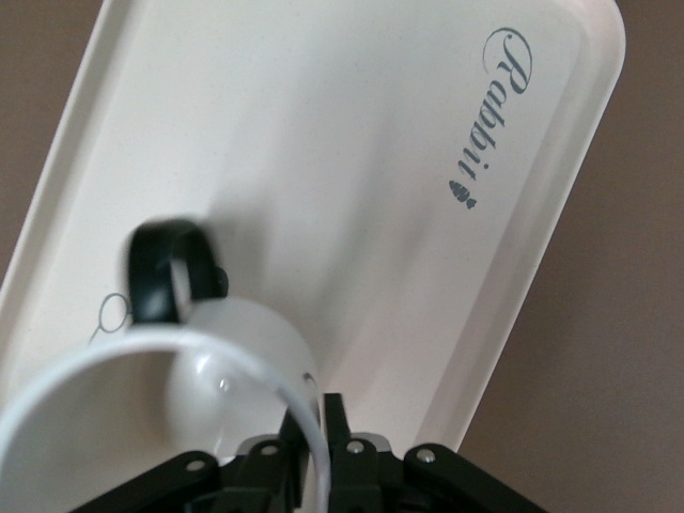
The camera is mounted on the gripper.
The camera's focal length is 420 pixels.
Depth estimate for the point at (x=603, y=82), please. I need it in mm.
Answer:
204 millimetres.
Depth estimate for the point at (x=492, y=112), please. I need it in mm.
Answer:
203 millimetres.
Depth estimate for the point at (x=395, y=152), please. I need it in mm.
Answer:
200 millimetres.
